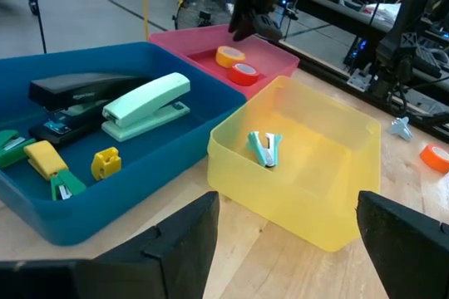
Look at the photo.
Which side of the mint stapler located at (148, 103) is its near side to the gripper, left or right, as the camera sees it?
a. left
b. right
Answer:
b.
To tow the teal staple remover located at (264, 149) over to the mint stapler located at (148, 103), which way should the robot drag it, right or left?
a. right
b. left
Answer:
b.
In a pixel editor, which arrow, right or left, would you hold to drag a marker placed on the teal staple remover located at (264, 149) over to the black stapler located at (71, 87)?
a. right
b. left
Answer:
b.
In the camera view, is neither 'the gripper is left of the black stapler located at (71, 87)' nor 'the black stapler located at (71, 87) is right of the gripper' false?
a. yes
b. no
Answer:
b.
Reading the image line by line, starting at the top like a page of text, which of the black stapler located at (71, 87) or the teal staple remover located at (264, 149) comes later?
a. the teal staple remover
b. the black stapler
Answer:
a.
